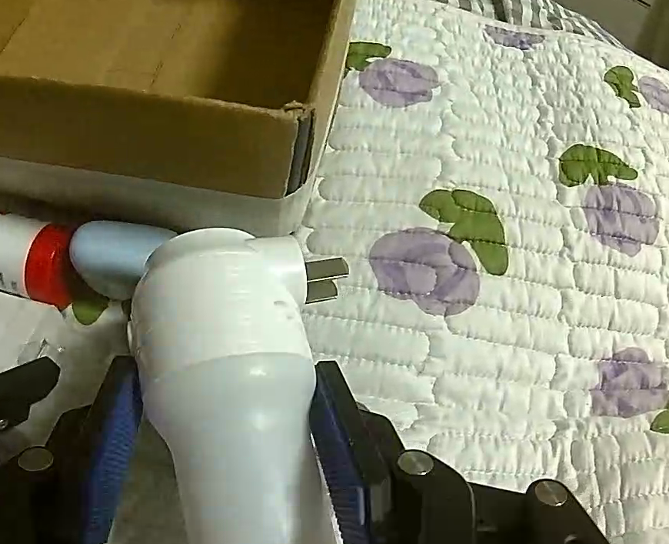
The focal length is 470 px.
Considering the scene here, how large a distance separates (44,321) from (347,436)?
146 mm

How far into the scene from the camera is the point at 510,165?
0.746 ft

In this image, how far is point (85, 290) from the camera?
180 mm

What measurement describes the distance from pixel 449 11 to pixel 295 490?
1.028 feet

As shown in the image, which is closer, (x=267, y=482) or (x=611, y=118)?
(x=267, y=482)

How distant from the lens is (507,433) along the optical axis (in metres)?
0.173

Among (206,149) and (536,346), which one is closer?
(206,149)

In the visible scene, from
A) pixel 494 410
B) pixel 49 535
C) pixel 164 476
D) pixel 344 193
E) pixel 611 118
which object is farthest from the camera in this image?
pixel 611 118

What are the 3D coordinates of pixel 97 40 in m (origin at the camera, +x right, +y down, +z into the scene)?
(-0.135, -0.139, 0.231)

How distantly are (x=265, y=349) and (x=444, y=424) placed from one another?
106mm

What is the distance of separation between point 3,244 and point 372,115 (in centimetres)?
18.7

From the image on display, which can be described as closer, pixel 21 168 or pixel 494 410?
pixel 21 168

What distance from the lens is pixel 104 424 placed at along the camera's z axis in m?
0.081

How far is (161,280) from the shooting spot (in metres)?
0.105

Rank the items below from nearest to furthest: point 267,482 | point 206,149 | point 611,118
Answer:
point 267,482 < point 206,149 < point 611,118

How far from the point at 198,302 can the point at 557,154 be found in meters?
0.212

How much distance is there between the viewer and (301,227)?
212mm

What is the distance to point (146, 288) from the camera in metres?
0.106

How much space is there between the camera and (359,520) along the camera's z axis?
72 millimetres

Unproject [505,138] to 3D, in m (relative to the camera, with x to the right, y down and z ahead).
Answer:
(0.094, -0.068, 0.236)

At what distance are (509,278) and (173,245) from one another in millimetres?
149

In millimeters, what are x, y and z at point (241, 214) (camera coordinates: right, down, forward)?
(-31, -20, 158)

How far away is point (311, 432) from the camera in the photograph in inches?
3.95
